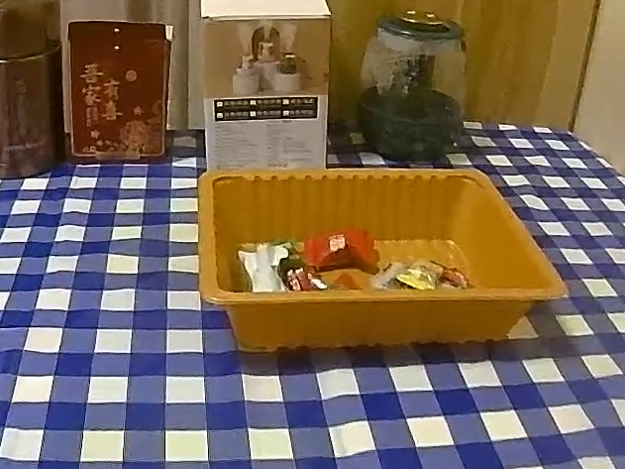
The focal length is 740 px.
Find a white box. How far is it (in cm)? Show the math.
Position in the image: (265, 107)
Edge pixels: (203, 79), (328, 78)
Size in pixels = sqrt((328 - 203)^2 + (79 - 78)^2) = 125 px
Actual size: about 13.1 cm
Depth = focal length * actual size / size in pixels = 740 * 13.1 / 125 = 77.6 cm
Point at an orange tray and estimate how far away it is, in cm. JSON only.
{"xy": [448, 214], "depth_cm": 69.7}
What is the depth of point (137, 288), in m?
0.616
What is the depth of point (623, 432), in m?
0.502
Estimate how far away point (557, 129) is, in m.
0.993
